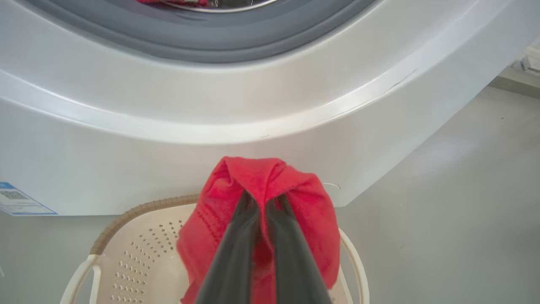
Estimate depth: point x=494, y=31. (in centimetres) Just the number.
15.6
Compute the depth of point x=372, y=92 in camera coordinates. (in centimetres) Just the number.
21.8
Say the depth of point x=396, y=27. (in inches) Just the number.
6.6
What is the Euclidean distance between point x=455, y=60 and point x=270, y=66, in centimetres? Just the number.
16.9
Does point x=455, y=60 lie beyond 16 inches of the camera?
no
